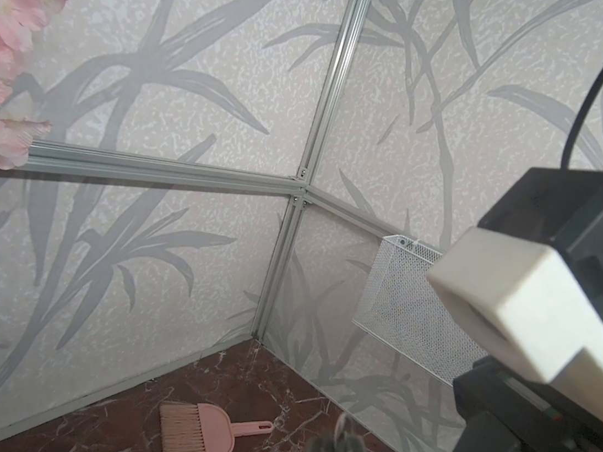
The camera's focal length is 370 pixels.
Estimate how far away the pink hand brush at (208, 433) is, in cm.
64.2
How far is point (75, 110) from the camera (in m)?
0.476
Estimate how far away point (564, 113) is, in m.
0.650
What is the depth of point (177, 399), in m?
0.687
